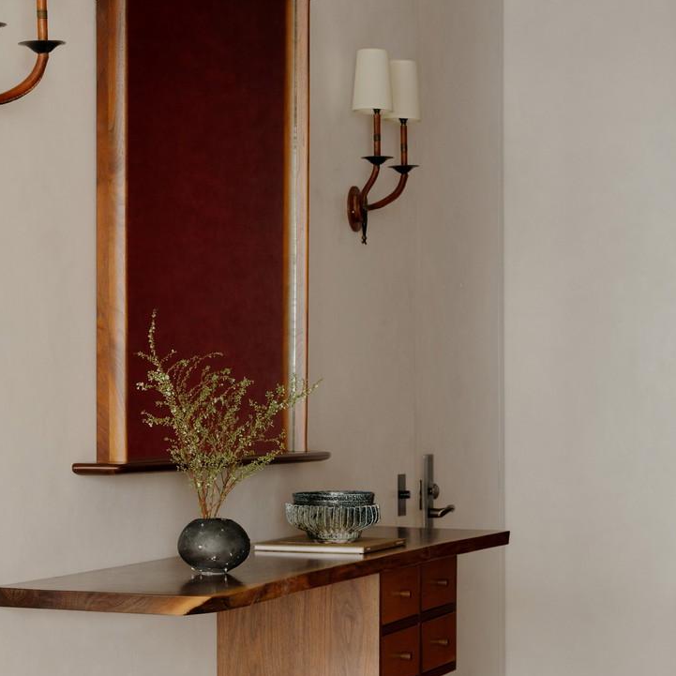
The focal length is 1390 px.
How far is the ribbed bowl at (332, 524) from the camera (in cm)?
292.8
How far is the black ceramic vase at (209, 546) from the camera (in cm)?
244.7
